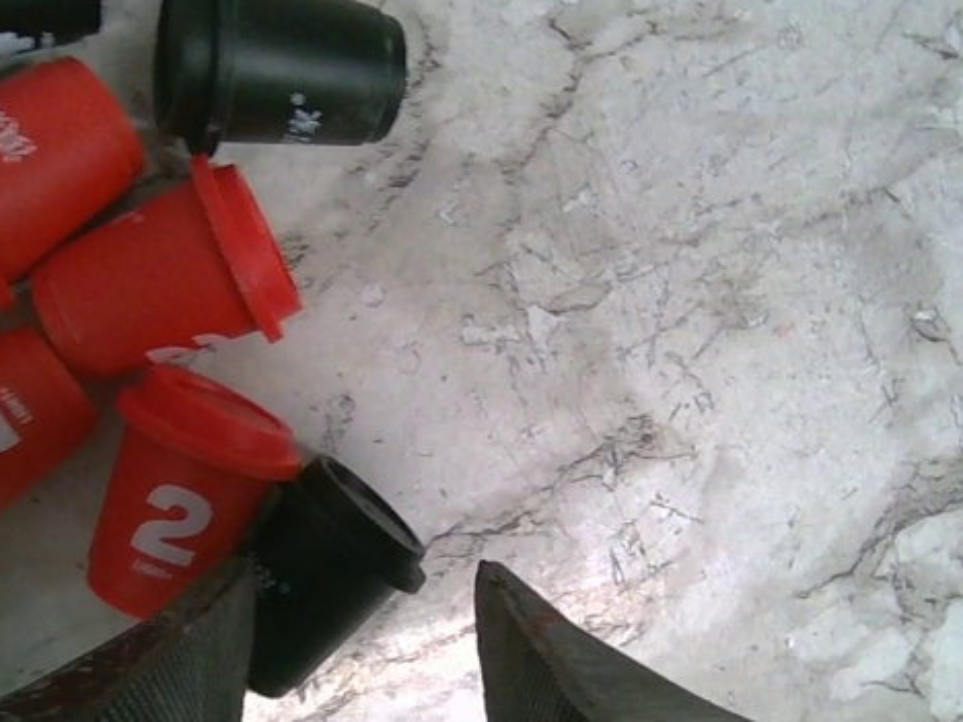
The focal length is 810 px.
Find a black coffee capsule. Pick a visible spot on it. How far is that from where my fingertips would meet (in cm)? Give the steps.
Where the fingertips would meet: pixel (337, 575), depth ≈ 15.0 cm
Black coffee capsule: pixel (338, 552), depth ≈ 14.8 cm
Ahead = object depth − fingertip depth = 14.8 − 15.0 = -0.2 cm
Right of the fingertips ≈ 0.0 cm
Down from the fingertips ≈ -0.4 cm
Straight-line distance = √(ahead² + right² + down²) = √((-0.2)² + 0.0² + (-0.4)²) = 0.4 cm
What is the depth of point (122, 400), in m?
0.141
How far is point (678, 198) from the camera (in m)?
0.193
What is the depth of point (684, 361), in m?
0.198
